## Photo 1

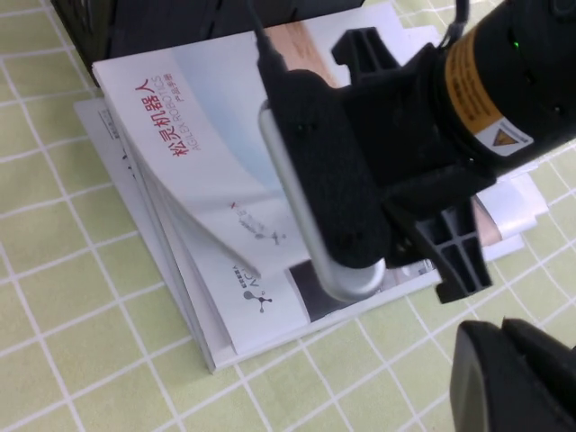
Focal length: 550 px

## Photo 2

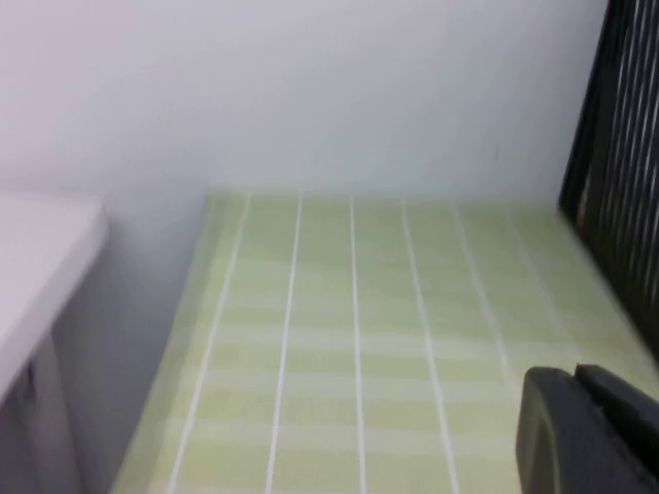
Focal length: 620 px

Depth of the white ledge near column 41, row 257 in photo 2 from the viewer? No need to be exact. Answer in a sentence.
The camera sees the white ledge near column 41, row 257 in photo 2 at a depth of 49 centimetres.

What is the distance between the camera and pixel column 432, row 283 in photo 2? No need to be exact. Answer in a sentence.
Measured from the camera, pixel column 432, row 283 in photo 2 is 49 centimetres away.

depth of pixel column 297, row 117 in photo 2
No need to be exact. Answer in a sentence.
The z-distance from the camera to pixel column 297, row 117 in photo 2 is 58 centimetres.

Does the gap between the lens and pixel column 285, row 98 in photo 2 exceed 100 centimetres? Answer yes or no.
No.

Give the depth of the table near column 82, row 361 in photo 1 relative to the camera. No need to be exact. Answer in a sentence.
The table near column 82, row 361 in photo 1 sits 33 centimetres from the camera.

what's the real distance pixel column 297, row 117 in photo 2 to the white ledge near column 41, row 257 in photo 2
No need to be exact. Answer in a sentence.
The straight-line distance between pixel column 297, row 117 in photo 2 and the white ledge near column 41, row 257 in photo 2 is 25 centimetres.

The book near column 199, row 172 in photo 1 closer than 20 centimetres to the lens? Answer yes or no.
No.

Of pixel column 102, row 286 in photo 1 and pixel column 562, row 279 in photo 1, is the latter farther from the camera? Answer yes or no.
Yes.

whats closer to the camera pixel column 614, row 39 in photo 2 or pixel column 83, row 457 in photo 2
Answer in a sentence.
Between pixel column 614, row 39 in photo 2 and pixel column 83, row 457 in photo 2, the one closer to the camera is pixel column 614, row 39 in photo 2.

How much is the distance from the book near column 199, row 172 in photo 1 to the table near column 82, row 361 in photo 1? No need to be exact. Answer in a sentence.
The distance from the book near column 199, row 172 in photo 1 to the table near column 82, row 361 in photo 1 is 14 centimetres.

